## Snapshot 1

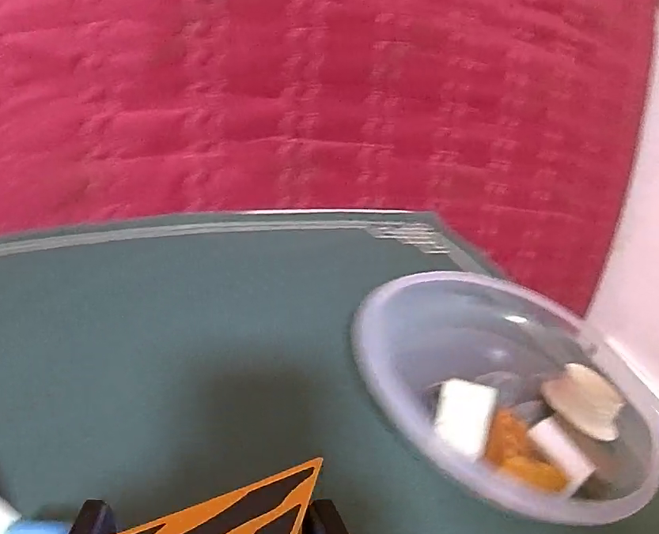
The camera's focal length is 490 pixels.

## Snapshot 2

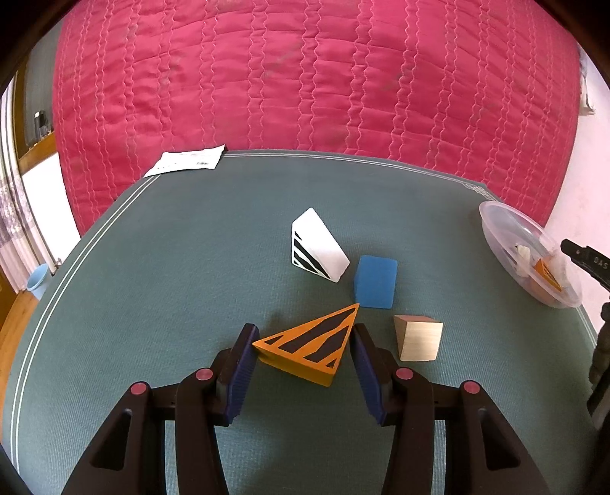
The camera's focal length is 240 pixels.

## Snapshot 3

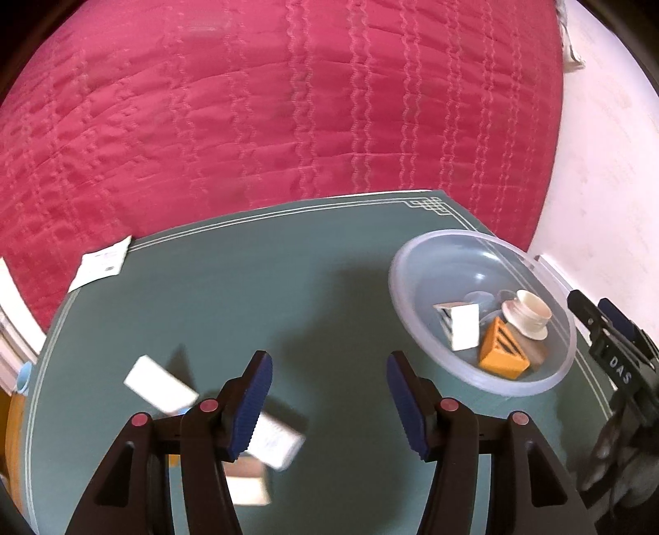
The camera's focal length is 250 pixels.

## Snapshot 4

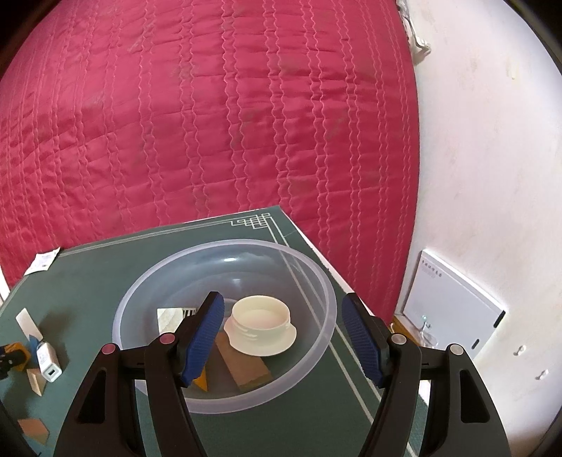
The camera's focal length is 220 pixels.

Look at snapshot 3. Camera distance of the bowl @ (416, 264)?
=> ~26.9 centimeters
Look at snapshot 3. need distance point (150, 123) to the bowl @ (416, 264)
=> ~46.1 centimeters
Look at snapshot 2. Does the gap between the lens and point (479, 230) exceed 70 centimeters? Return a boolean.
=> False
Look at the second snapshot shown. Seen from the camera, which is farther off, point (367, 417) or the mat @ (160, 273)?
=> The mat @ (160, 273)
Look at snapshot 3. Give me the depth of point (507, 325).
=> ~20.9 centimeters
